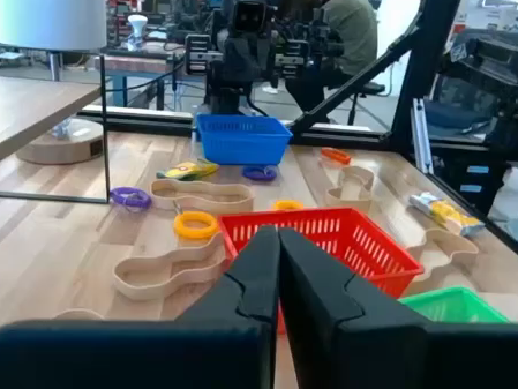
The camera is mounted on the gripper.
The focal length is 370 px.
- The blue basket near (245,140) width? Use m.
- Probably around 0.085m.
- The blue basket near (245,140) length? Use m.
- Best guess, 0.137m.
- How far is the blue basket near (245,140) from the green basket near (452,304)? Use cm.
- I get 38.1cm.
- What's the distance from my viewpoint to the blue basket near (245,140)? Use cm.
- I'd estimate 60.1cm.
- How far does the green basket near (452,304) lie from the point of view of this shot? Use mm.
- Its depth is about 303mm.
